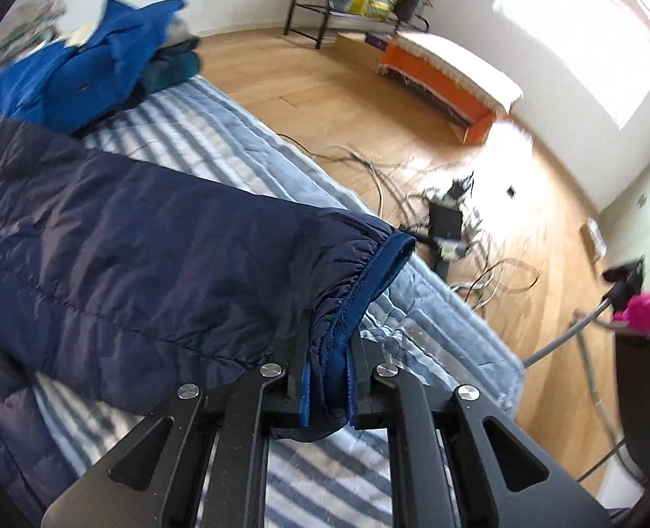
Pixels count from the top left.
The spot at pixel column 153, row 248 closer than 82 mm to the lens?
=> No.
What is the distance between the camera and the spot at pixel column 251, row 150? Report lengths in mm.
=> 248 mm.
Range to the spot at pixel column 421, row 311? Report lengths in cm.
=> 21.3 cm.
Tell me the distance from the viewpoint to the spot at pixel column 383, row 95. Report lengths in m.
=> 1.203 m.
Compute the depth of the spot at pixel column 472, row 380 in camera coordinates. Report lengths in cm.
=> 19.0 cm.
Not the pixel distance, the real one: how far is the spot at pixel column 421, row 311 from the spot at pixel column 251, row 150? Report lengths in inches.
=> 8.7 in.
